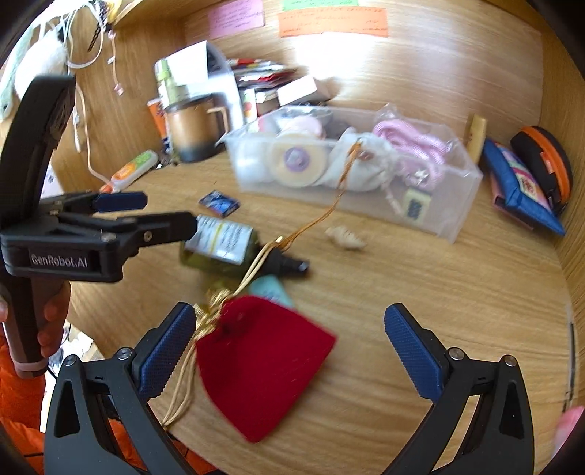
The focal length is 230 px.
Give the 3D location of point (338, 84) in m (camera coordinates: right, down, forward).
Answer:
(0.093, -0.298, 0.341)

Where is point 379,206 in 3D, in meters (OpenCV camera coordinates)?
(0.086, -0.035, 0.202)

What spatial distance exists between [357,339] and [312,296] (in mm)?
45

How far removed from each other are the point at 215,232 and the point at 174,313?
0.07 meters

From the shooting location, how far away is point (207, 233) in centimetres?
14.5

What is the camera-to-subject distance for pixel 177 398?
0.11m

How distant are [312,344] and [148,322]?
0.13 m

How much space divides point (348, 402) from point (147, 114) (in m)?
0.58

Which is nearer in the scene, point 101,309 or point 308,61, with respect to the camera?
point 101,309

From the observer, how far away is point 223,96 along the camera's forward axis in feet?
1.07

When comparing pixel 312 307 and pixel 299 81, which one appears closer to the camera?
pixel 312 307

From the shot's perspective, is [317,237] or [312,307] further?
[317,237]

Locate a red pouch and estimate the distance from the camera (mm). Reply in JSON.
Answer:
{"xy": [263, 362], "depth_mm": 113}

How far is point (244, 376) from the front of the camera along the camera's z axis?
0.11 metres

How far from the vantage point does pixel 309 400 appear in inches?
4.20

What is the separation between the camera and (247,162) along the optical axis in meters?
0.23

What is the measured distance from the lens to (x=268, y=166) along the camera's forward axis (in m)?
0.23

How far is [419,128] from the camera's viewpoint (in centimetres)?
24.5
